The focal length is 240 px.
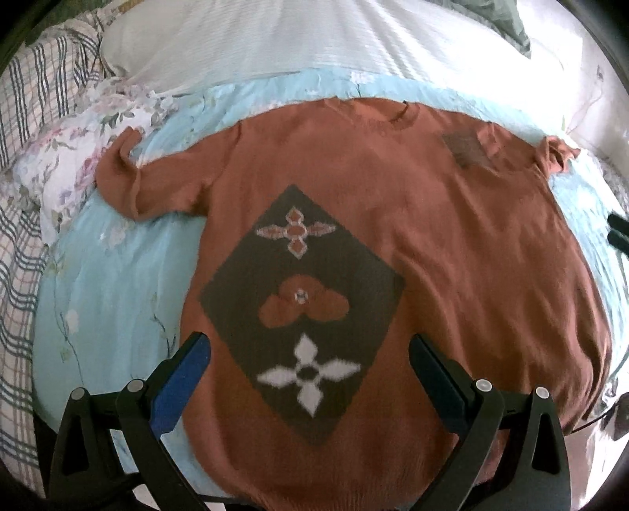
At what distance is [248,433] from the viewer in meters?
0.135

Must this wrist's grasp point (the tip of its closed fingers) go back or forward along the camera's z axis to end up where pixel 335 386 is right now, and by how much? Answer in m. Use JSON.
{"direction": "forward", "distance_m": 0.021}

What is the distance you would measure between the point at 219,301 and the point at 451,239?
0.228 metres

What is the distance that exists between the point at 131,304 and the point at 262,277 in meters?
0.146

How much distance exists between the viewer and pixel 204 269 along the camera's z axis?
0.205 m

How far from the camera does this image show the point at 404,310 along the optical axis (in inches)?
7.10

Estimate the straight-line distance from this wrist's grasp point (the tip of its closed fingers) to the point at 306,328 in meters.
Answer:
0.048

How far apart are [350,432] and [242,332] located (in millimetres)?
108

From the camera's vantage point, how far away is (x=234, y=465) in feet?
0.401

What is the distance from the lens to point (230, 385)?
0.153 metres

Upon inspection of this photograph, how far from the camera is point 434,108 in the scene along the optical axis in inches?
13.46

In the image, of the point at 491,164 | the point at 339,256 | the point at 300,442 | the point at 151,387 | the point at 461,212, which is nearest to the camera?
the point at 151,387

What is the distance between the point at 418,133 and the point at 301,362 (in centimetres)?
37.4

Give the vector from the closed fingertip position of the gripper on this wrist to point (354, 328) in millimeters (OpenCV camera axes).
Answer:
(33, 13, 44)

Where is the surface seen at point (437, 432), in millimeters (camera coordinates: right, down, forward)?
(90, 118, 123)

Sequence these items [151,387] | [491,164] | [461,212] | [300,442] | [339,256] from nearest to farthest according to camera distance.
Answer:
1. [151,387]
2. [300,442]
3. [339,256]
4. [461,212]
5. [491,164]

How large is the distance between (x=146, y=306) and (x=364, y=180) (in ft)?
0.891

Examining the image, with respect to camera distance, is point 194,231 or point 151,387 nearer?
point 151,387

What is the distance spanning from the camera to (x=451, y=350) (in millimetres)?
150

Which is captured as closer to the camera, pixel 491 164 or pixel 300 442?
pixel 300 442

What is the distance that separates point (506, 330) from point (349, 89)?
479 millimetres

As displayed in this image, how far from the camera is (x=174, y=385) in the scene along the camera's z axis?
7.1 centimetres

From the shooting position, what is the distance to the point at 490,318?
166 millimetres

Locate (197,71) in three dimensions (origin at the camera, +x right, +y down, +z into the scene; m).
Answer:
(-0.265, -0.456, 0.396)

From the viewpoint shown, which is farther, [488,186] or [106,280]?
[488,186]

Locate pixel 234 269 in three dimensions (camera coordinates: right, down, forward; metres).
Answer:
(-0.065, 0.004, 0.205)

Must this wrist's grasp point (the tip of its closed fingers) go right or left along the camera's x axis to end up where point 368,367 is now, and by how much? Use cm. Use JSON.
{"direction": "right", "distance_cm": 4.2}
